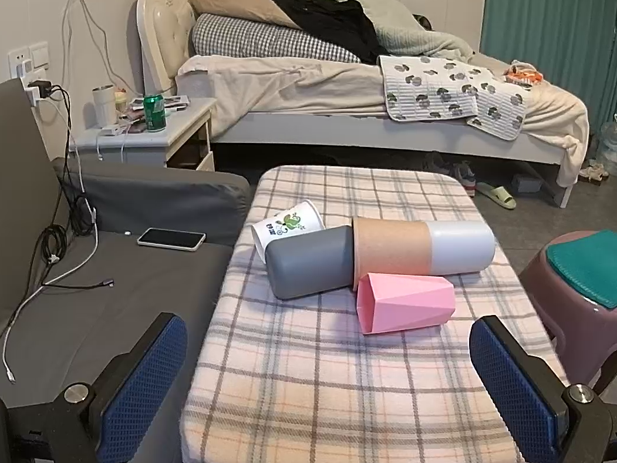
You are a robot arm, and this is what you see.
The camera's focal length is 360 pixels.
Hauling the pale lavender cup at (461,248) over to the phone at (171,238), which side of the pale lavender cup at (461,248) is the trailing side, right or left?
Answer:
Right.
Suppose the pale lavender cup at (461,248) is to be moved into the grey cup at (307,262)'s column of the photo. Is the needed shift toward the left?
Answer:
Yes.
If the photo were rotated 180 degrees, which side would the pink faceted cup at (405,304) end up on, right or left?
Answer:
Left.
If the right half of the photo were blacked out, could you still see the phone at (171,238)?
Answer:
Yes.
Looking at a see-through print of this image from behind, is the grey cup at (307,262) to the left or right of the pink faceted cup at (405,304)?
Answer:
Right.
